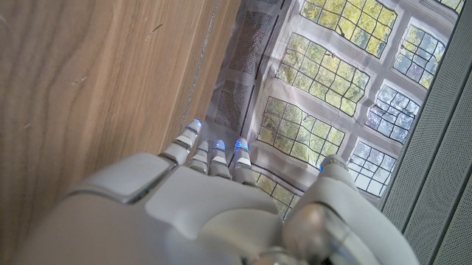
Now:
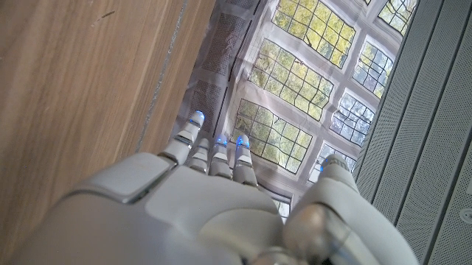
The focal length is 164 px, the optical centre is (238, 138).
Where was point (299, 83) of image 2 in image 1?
[330, 77]
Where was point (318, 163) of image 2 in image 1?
[352, 161]
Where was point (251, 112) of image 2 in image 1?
[278, 109]
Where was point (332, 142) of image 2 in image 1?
[367, 139]
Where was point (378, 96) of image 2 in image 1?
[425, 87]
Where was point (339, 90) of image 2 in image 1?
[376, 82]
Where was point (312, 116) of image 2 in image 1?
[345, 112]
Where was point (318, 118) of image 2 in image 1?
[352, 114]
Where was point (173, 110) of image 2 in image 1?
[203, 111]
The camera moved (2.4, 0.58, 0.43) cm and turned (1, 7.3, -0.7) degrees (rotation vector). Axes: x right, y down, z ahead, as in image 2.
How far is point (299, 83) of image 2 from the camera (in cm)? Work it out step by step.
Same point in image 1: (330, 77)
Lens distortion: small
With the camera's turn undone = (330, 77) rotated by (-1, -7.3, 0.7) degrees = (304, 85)
Disparity in x = 304 − 299 = 5 px, too small to triangulate
Estimated depth ≈ 63.7 cm
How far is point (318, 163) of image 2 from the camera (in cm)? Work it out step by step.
Same point in image 1: (352, 161)
Lens distortion: small
With the camera's turn undone = (352, 161) rotated by (-1, -7.3, 0.7) degrees = (323, 163)
Disparity in x = 323 − 318 = 5 px, too small to triangulate
Estimated depth ≈ 70.2 cm
